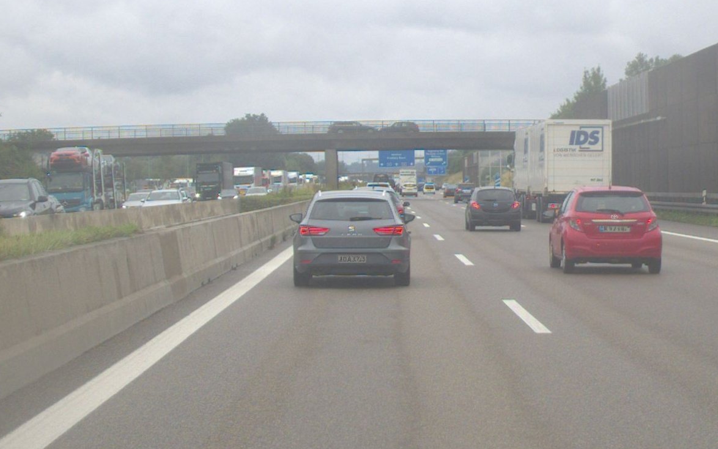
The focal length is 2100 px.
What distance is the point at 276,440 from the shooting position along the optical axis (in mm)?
12259

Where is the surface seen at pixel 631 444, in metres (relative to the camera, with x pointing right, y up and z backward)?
(1.60, -1.28, -12.29)

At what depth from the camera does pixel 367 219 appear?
2904 cm

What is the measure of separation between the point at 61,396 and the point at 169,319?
821 cm

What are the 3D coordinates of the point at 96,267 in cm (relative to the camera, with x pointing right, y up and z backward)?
(-242, -39, -1944)

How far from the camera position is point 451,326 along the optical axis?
72.6 ft

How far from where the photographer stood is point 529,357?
18211 millimetres

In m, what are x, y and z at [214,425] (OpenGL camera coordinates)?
(-0.90, -1.24, -13.09)

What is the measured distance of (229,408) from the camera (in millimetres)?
14161

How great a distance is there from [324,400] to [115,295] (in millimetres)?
6283

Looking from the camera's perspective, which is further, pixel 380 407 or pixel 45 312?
pixel 45 312

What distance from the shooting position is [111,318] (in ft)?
64.1

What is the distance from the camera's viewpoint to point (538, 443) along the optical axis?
12.3m

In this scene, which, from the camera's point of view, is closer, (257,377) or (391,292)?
(257,377)

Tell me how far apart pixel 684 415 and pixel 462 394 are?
199cm

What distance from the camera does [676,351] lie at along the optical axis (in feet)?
62.4

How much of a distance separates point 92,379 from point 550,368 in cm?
378

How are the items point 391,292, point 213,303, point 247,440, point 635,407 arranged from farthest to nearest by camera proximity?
point 391,292
point 213,303
point 635,407
point 247,440

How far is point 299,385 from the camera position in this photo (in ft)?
51.9

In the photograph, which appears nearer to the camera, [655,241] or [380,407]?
[380,407]

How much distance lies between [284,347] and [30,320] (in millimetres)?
3956

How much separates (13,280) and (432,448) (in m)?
4.54

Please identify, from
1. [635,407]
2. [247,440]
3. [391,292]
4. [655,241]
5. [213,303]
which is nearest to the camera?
[247,440]
